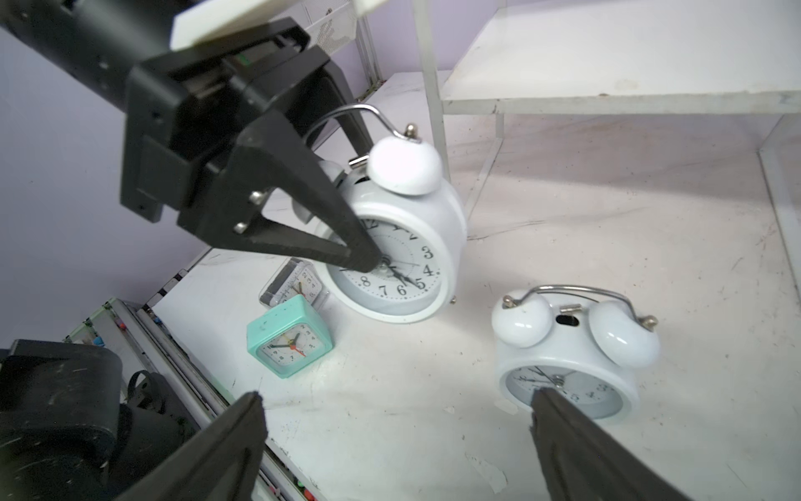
1. how far is the round white twin-bell alarm clock at <403, 259> off the gripper centerline, left or right?
3 mm right
2. How far must you still advance to be level with the round white twin-bell alarm clock at <403, 259>?
73 mm
3. Measure how far the round white twin-bell alarm clock at <403, 259> sits above or below the gripper's centerline in the wrist view.
12 mm up
